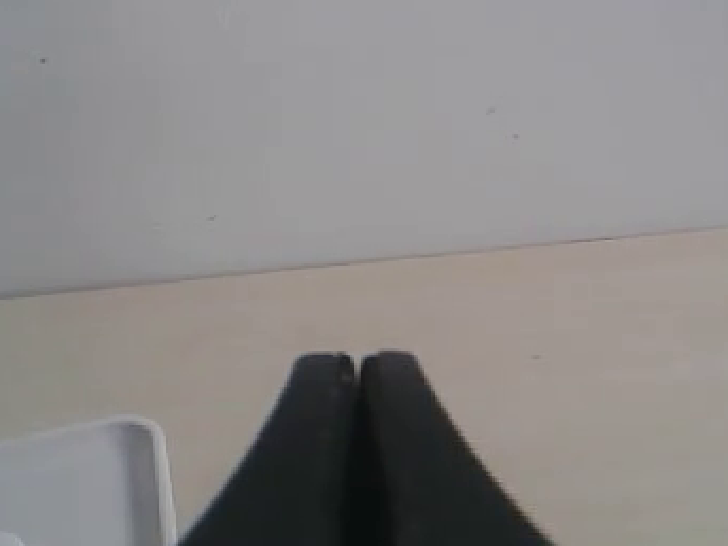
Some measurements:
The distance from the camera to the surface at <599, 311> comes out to 65.2 cm.
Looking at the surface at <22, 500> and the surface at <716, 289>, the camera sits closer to the surface at <22, 500>.
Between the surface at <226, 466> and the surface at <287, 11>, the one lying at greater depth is the surface at <287, 11>.
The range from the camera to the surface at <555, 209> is 73.1 cm.
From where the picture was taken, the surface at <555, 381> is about 58.5 cm away.
